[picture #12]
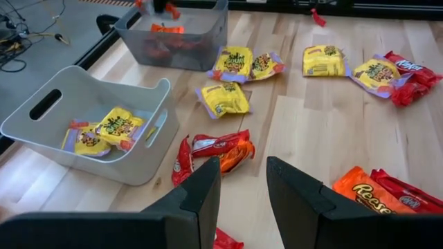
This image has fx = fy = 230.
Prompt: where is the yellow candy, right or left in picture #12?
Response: Right.

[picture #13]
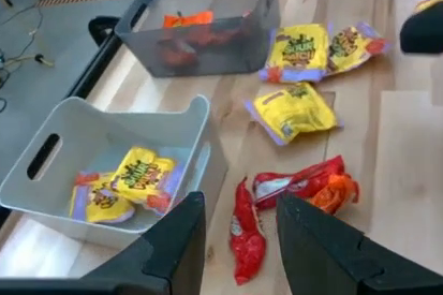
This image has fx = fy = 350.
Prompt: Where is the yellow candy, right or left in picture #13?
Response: Left.

